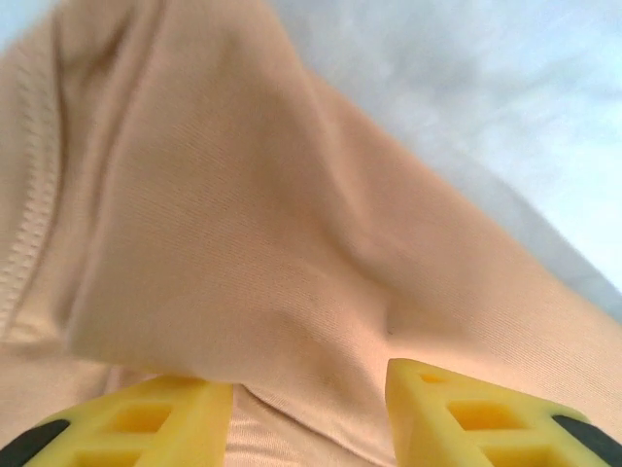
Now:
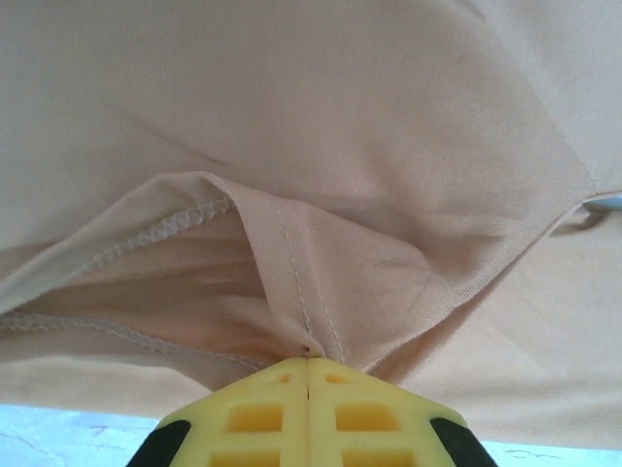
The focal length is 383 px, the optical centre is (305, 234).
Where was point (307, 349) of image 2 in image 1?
moved
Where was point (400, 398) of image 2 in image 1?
on the gripper
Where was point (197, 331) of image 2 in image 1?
out of view
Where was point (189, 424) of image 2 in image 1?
on the gripper
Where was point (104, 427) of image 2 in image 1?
out of view
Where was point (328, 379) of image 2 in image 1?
on the gripper
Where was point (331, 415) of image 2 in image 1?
on the gripper
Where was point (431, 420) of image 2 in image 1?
on the gripper
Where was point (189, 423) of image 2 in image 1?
on the gripper
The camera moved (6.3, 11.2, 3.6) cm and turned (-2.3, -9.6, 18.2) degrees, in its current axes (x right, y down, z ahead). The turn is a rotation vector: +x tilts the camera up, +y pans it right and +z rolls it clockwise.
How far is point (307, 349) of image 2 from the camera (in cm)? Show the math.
Same point in image 1: it moved, so can't triangulate
Depth by eye ~ 10.1 cm
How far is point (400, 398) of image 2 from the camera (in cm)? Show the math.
Same point in image 1: it moves with the camera, so can't triangulate
Depth by eye ~ 7.0 cm
